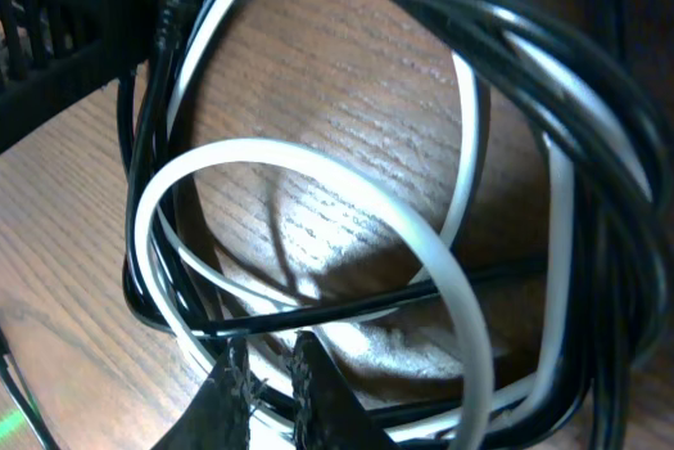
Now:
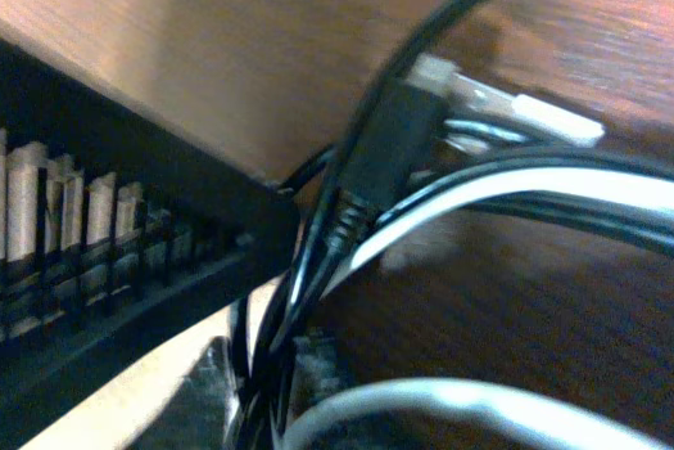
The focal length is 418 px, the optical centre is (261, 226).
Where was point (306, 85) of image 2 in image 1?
out of view
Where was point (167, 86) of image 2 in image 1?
out of view
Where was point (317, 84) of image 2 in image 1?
out of view
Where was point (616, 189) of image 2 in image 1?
out of view
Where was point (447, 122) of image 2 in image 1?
out of view
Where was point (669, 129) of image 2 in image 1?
out of view
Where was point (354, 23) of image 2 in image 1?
out of view
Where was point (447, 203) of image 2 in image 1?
out of view
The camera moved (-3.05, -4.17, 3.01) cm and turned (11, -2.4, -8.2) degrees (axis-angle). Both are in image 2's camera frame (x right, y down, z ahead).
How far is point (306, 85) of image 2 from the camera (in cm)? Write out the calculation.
In image 1: out of view, so can't triangulate
Depth ~ 10.2 cm
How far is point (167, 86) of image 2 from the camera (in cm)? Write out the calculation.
In image 1: out of view, so can't triangulate
Depth ~ 12.9 cm
